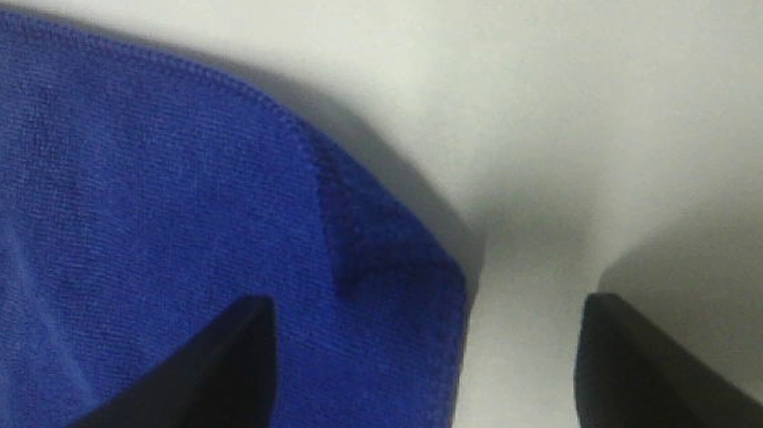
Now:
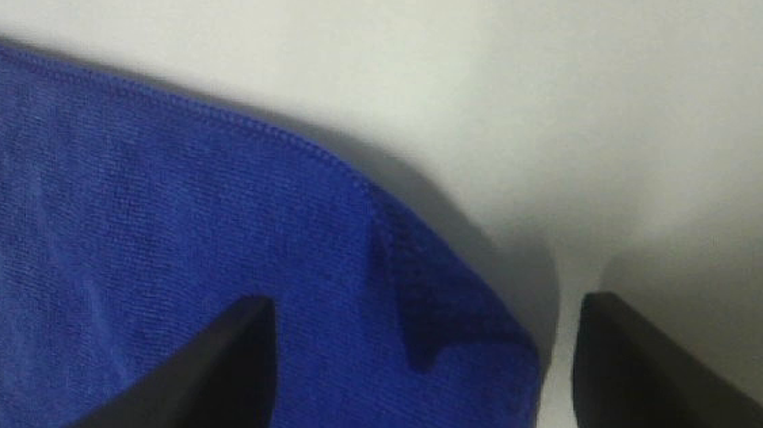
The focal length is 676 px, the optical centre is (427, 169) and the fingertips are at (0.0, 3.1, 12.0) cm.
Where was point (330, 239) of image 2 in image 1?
[259, 179]
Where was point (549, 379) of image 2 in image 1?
[477, 306]
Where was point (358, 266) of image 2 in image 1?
[289, 205]
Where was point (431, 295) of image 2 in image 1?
[358, 226]
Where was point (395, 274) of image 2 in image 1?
[322, 206]
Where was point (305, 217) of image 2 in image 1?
[233, 158]
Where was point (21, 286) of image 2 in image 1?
out of view
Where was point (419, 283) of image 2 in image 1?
[346, 214]
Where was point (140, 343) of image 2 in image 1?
[67, 294]
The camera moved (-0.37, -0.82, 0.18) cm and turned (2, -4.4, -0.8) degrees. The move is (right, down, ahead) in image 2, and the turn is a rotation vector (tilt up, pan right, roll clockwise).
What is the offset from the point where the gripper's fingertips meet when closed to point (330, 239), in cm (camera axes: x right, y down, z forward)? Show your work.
Match in image 1: (259, 179)
Lens distortion: small
Corrected for the turn = (259, 179) rotated by (-2, 4.4, 0.8) degrees = (313, 200)
Shift in y = 200 - 239 = -39 px
Pixels from centre = 200 - 169 = 31 px
Depth = (focal length * move down - pixels from centre * move ahead) / shift = (676 * (-0.82) - 31 * 0.18) / (-39) = (-554.32 - 5.58) / (-39) = -559.9 / (-39) = 14.4 cm
Right of the camera = (x - centre x) * depth / focal length = (330 - 427) * 14.4 / 676 = -2.1 cm
Down from the camera = (y - centre y) * depth / focal length = (239 - 169) * 14.4 / 676 = 1.5 cm
From the fingertips = (right, down, depth) - fingertips = (-2.1, 1.5, 14.4) - (0.0, 3.1, 12.0) = (-2.1, -1.6, 2.4) cm
If I closed now, would that point be between the fingertips? no
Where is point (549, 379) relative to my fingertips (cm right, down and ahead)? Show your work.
Match in image 1: (477, 306)
Lens distortion: small
Corrected for the turn = (477, 306) rotated by (-2, 4.4, 0.8) degrees = (528, 333)
Shift in y = 333 - 379 = -46 px
Pixels from centre = 333 - 169 = 164 px
Depth = (focal length * move down - pixels from centre * move ahead) / shift = (676 * (-0.82) - 164 * 0.18) / (-46) = (-554.32 - 29.52) / (-46) = -583.84 / (-46) = 12.7 cm
Right of the camera = (x - centre x) * depth / focal length = (549 - 427) * 12.7 / 676 = 2.3 cm
Down from the camera = (y - centre y) * depth / focal length = (379 - 169) * 12.7 / 676 = 3.9 cm
From the fingertips = (right, down, depth) - fingertips = (2.3, 3.9, 12.7) - (0.0, 3.1, 12.0) = (2.3, 0.8, 0.7) cm
If I closed now, would that point be between the fingertips? maybe
